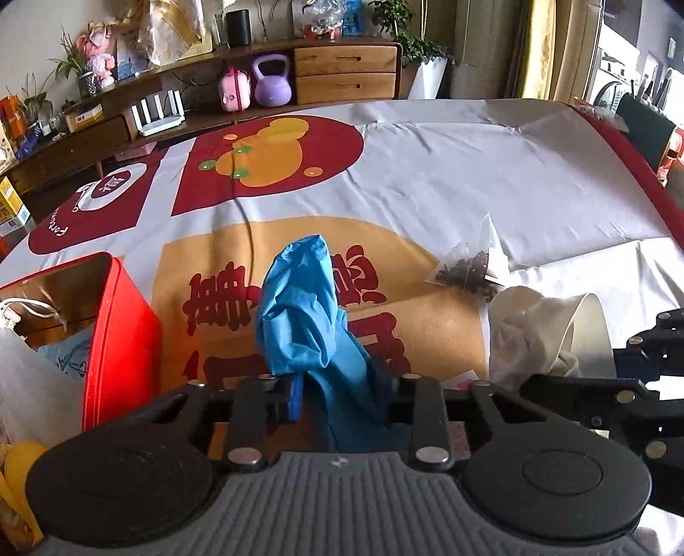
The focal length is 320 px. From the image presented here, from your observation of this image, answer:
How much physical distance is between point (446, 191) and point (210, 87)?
1704 millimetres

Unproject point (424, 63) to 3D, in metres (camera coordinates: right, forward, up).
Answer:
(0.434, 1.295, 1.123)

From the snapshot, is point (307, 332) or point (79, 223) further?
point (79, 223)

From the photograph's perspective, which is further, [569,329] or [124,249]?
[124,249]

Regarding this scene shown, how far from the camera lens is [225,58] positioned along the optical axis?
1.14 metres

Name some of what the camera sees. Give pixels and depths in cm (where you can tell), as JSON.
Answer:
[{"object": "printed tablecloth", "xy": [449, 180], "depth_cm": 30.1}, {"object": "blue nitrile glove", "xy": [312, 312], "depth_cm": 12.9}, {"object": "red tin box", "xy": [122, 329], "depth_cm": 13.4}, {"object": "pale blue packet", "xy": [64, 355]}]

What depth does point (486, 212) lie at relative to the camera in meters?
0.27

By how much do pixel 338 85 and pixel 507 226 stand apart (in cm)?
141.7

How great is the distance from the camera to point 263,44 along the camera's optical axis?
1242 mm

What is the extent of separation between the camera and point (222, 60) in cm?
125.4

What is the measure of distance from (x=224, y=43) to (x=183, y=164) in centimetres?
148.6

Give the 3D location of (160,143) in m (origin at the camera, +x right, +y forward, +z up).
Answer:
(-1.008, 1.481, 0.803)

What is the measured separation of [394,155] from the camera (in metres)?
0.33

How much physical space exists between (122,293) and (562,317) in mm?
204

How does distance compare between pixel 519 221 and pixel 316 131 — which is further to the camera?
pixel 316 131

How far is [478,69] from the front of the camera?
1.32 metres

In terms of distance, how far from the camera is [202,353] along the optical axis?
169mm

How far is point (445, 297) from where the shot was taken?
199 millimetres
